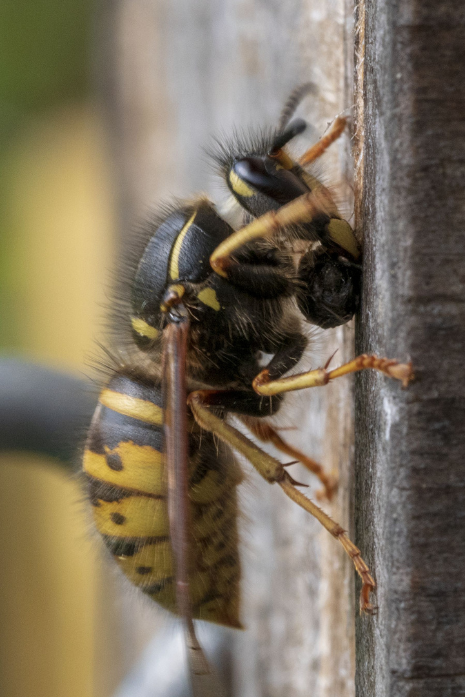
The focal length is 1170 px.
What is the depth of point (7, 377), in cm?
3.6
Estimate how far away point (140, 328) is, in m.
0.03
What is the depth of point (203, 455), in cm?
3.3
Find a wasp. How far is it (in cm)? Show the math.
Location: (221, 372)
Edge pixels: (192, 669), (296, 92)
Size in pixels = √((296 − 192)² + (669 − 92)²) = 586 px
True size ≈ 1.6 cm
Distance from the camera = focal length × true size ÷ size in pixels = 1170 × 1.6 ÷ 586 = 3.2 cm
